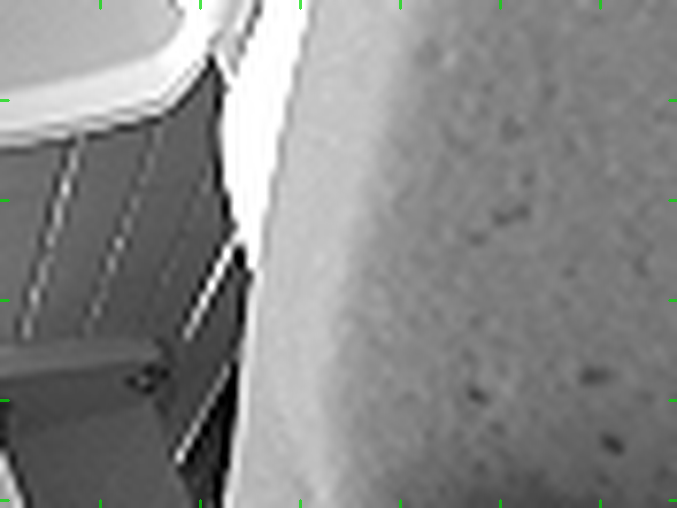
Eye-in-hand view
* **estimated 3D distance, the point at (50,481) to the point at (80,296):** 0.245 m
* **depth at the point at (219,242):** 0.838 m
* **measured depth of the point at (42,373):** 0.781 m
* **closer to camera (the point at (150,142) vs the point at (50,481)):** the point at (150,142)
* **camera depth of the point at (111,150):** 0.640 m
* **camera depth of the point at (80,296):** 0.766 m
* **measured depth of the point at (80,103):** 0.238 m
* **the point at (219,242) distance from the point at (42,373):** 0.261 m
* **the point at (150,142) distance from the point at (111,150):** 0.040 m
